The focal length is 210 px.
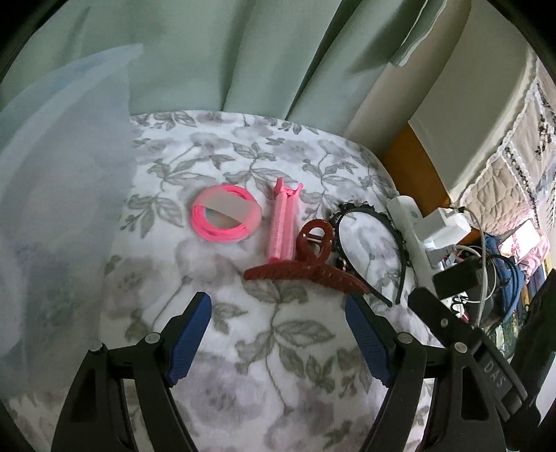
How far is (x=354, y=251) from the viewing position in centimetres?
24.4

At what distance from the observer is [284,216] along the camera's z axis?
0.728ft

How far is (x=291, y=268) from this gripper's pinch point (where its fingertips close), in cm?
5.5

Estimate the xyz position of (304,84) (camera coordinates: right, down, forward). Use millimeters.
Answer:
(46, -248, 277)

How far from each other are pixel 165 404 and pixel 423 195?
0.391 meters

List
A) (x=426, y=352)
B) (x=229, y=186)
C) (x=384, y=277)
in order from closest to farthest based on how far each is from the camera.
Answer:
(x=426, y=352)
(x=229, y=186)
(x=384, y=277)

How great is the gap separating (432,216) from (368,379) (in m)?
0.217

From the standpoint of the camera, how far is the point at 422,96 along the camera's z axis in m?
0.253

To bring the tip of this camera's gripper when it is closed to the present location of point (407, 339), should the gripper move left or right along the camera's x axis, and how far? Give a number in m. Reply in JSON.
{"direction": "right", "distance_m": 0.053}

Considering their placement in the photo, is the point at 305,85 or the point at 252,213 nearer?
the point at 252,213

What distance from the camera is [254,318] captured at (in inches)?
7.05

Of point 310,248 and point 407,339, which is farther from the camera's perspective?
point 310,248

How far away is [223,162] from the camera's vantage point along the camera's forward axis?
0.866 feet

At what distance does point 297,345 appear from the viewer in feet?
0.575

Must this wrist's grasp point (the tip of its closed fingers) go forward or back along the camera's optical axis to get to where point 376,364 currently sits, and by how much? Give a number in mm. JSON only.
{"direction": "back", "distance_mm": 63}

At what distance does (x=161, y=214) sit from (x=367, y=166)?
1.147ft

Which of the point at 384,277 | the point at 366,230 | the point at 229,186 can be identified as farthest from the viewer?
the point at 366,230

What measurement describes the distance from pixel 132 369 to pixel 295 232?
183 millimetres

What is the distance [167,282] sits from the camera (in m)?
0.174

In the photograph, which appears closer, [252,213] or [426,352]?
[426,352]

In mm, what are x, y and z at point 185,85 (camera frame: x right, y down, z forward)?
(-145, -242, 250)

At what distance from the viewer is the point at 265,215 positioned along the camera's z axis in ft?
0.781

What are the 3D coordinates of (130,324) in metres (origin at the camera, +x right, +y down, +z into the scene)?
(-0.128, 0.075, 0.144)

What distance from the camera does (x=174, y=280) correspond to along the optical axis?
0.579 feet

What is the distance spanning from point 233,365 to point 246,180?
8.11 inches

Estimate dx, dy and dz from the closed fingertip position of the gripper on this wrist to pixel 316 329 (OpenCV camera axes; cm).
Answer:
(3.8, 5.1, 5.7)

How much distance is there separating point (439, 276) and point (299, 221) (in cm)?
19.9
